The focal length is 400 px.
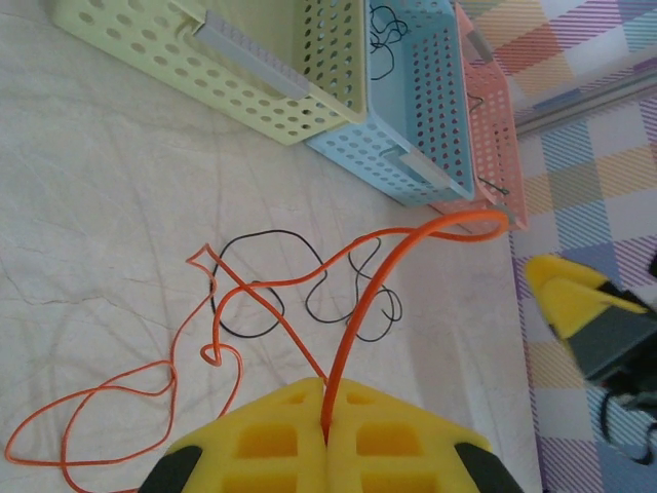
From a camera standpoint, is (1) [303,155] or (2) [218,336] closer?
(2) [218,336]

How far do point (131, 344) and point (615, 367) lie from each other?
0.31 meters

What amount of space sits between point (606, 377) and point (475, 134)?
0.52 m

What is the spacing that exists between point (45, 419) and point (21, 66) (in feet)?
0.61

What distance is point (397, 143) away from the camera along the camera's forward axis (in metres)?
0.35

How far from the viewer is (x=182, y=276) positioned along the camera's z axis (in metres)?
0.27

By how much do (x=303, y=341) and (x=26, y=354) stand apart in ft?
0.63

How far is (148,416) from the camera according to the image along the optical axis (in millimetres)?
232

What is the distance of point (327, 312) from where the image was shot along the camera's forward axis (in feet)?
1.19

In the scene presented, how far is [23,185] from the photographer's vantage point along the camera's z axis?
20.8cm

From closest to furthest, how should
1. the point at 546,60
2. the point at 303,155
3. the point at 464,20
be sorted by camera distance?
the point at 303,155, the point at 464,20, the point at 546,60

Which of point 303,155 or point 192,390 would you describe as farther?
point 303,155

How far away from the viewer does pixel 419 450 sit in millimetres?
65

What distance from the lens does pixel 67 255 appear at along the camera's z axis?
21.7cm

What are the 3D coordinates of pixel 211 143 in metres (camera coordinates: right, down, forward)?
(-0.084, -0.079, 0.304)

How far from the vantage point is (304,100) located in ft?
0.95

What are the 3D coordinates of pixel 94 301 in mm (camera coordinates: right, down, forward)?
(-127, 30, 223)
